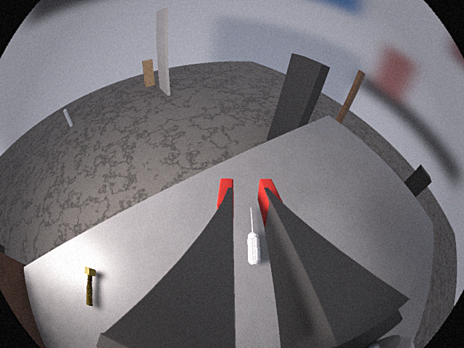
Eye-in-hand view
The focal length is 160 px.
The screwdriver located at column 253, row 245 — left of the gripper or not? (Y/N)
N.
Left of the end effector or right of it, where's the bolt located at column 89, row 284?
left
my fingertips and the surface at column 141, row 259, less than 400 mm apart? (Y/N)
Y.
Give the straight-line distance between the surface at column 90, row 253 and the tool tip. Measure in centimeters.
28
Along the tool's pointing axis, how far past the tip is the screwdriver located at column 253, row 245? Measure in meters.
0.06
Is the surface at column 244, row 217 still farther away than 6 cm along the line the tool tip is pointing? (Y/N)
Y.
